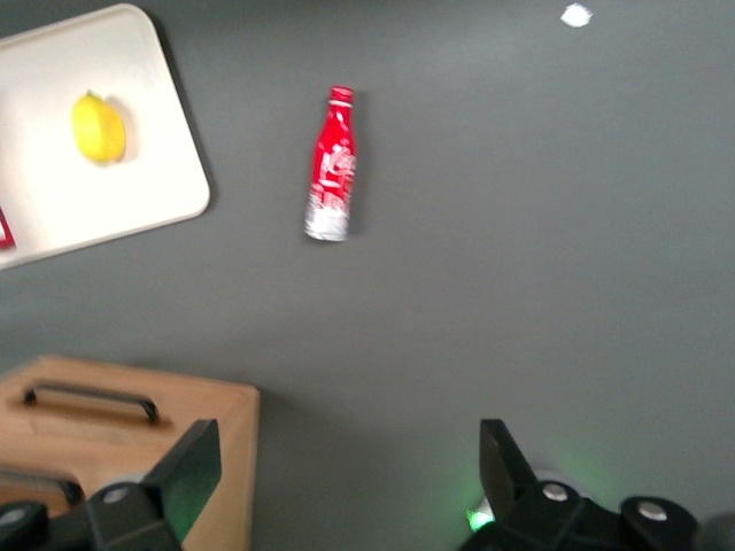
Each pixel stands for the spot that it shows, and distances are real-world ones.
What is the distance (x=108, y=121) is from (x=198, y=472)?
1.790 ft

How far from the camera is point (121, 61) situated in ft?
1.788

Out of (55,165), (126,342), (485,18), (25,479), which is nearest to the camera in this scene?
(25,479)

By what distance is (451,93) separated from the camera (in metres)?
0.547

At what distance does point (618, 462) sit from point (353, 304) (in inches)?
18.82

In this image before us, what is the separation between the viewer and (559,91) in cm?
54.1

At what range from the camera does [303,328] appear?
0.630 m

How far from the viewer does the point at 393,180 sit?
22.69 inches

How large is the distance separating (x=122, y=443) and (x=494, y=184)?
562 millimetres

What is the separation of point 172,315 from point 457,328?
405 mm

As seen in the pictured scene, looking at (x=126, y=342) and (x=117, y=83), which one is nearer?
(x=117, y=83)

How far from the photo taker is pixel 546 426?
66.1cm

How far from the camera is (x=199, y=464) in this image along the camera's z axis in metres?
0.125

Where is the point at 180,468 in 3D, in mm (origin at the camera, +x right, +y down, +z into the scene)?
(-49, 50, 113)

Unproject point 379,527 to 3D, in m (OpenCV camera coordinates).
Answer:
(0.011, 0.409, 0.715)

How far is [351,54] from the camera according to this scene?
1.768 ft

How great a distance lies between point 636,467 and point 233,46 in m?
0.830

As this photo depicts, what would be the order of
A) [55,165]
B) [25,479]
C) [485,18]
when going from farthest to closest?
[55,165]
[485,18]
[25,479]

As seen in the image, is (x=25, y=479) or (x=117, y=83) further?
(x=117, y=83)

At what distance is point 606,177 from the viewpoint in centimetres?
56.5

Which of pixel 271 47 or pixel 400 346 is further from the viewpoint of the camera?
pixel 400 346

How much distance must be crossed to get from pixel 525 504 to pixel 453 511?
0.701 metres

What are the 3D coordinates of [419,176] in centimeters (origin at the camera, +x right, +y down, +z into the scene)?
(6.1, -13.0, 57.4)
